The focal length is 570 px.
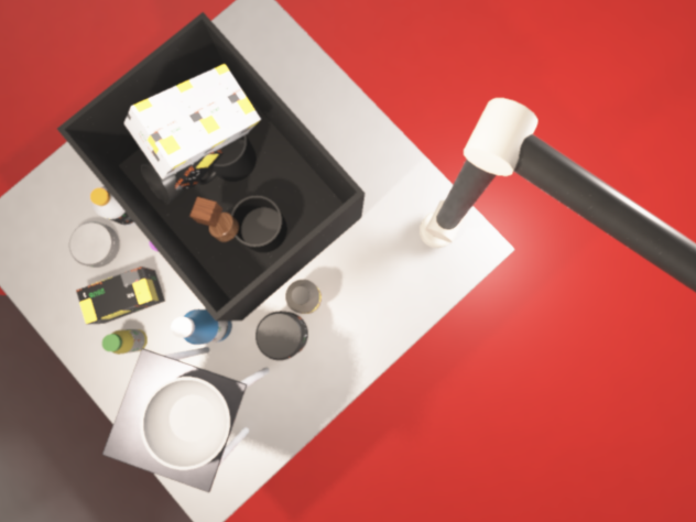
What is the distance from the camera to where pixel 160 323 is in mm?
1083

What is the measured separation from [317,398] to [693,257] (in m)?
0.69

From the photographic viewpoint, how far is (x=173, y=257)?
89.6 cm

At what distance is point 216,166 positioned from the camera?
1.00 meters

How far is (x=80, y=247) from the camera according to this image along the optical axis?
106.3 centimetres

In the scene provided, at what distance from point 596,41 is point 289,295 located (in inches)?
63.32

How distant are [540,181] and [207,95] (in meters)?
0.54

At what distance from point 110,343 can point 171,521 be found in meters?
0.60

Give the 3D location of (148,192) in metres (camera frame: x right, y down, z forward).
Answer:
(-0.389, -0.134, 1.106)

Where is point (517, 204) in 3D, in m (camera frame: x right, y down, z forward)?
(0.564, -0.190, 1.919)

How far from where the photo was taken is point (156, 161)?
2.808ft

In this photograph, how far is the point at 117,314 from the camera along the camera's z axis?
102.7cm

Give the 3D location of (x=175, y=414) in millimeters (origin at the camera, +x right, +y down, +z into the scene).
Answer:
(-225, 200, 751)

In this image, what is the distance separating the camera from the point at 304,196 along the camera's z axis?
110.6 centimetres

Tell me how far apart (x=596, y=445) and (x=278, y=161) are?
1406 mm

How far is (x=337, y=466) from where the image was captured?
183.3cm

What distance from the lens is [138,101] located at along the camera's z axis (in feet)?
3.21
